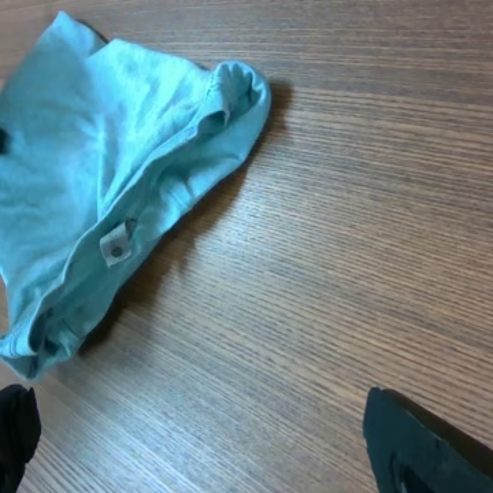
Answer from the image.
Based on this wrist cam shot, is the blue fabric at <133, 125> left of where the TCP is now? Answer: Yes
Please tell me the depth of the blue fabric at <133, 125> as seen from the camera. In cm, please. Tell me briefly. Answer: About 29.6 cm from the camera.
